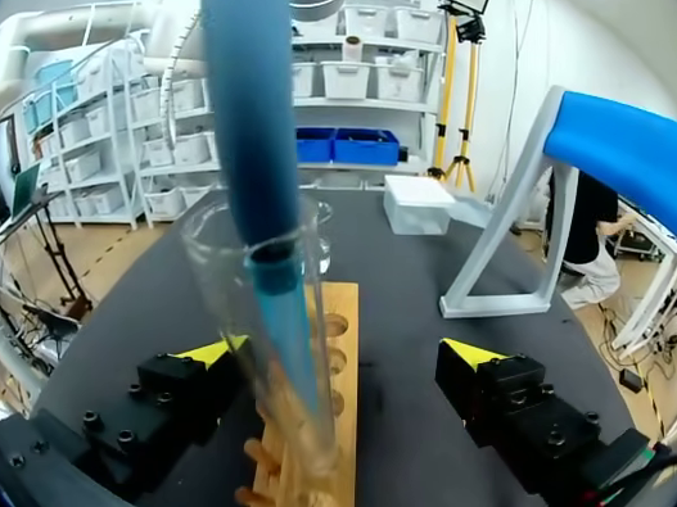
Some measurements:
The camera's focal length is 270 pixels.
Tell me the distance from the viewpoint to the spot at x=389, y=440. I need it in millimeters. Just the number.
177

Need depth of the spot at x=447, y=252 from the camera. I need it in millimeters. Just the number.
409

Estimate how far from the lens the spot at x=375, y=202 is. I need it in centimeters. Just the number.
57.3

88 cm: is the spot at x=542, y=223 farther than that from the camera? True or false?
True

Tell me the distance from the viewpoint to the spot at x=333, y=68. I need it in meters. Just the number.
1.291

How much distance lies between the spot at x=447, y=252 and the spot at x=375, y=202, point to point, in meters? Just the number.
0.218

